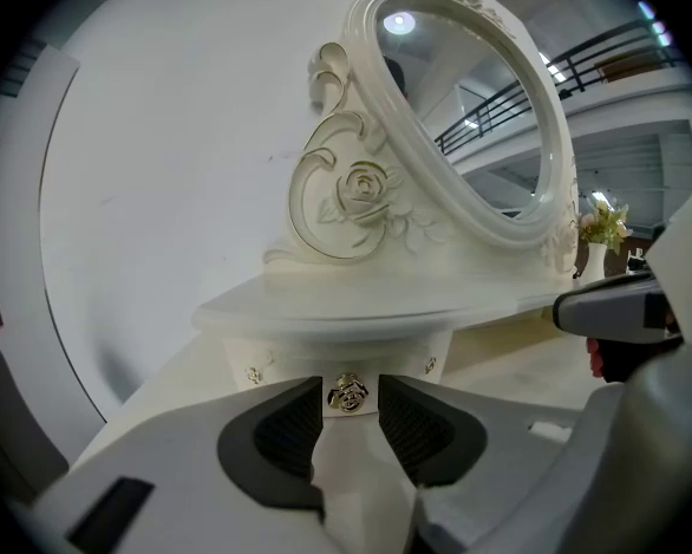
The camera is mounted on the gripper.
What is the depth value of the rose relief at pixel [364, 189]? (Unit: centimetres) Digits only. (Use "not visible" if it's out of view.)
17.8
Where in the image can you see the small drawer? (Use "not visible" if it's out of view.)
[319, 362]
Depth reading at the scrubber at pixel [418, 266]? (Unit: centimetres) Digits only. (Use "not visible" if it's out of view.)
not visible
